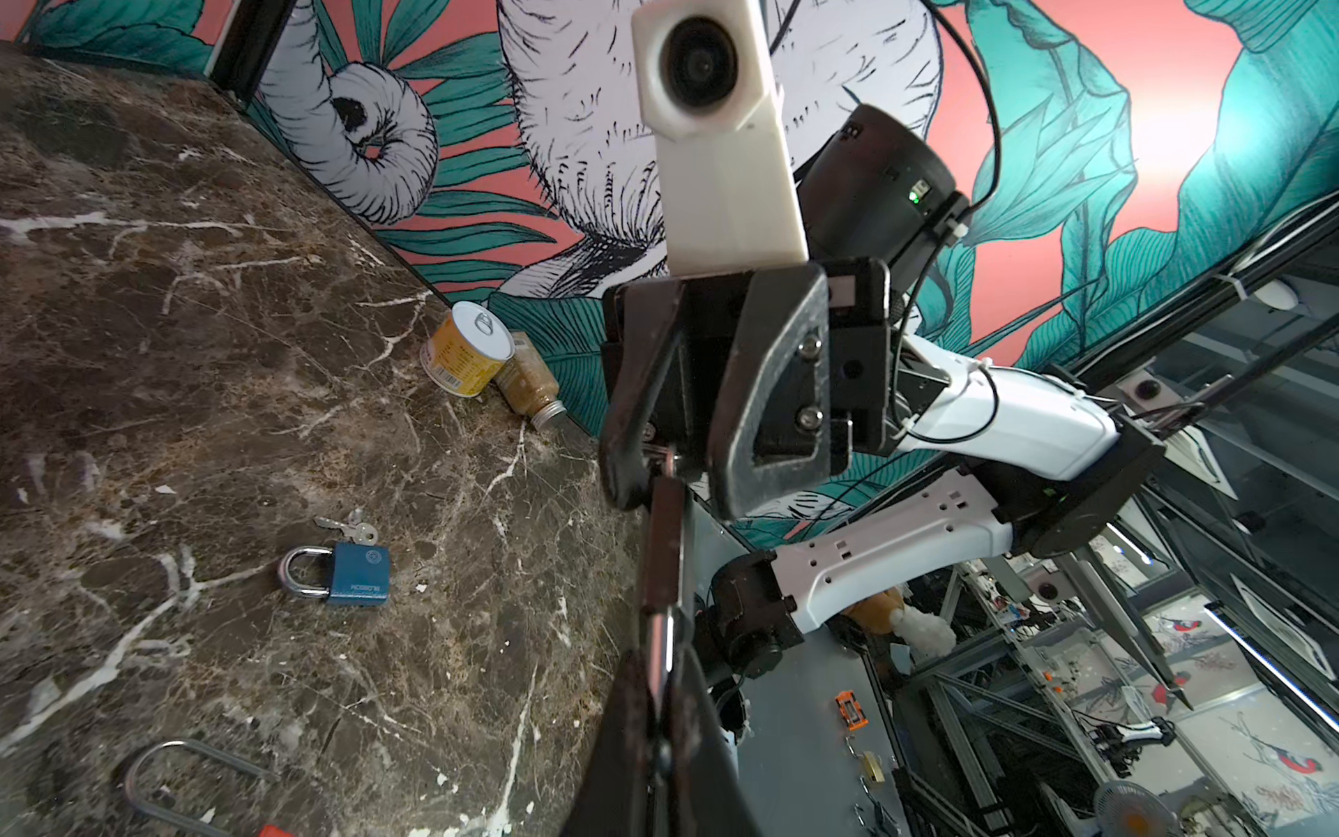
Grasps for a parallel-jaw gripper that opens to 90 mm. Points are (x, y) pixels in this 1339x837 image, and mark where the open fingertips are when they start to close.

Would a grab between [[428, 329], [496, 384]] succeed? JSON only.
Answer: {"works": true}

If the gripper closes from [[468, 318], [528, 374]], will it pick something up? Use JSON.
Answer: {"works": false, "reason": "slips"}

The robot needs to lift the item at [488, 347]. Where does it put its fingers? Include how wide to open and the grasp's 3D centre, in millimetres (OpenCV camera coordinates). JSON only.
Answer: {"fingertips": [[432, 321], [503, 378]], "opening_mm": 90, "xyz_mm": [-203, -54, 512]}

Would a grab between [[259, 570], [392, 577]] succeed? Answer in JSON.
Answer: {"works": true}

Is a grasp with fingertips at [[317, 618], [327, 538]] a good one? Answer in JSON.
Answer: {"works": true}

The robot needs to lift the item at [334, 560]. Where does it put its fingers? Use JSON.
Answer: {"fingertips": [[328, 624], [334, 536]]}

